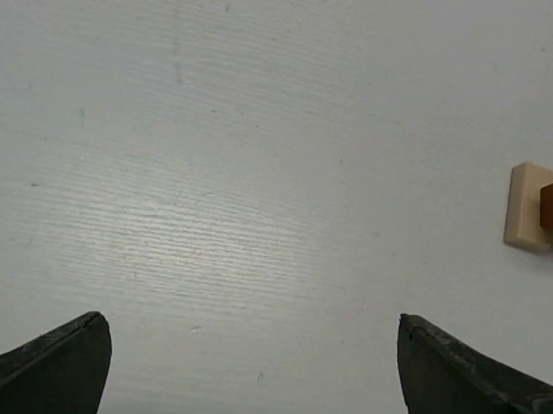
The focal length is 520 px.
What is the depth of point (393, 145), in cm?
36.2
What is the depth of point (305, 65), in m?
0.351
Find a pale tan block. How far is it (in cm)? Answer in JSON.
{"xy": [524, 235], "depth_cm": 36.5}
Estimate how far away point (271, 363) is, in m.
0.317
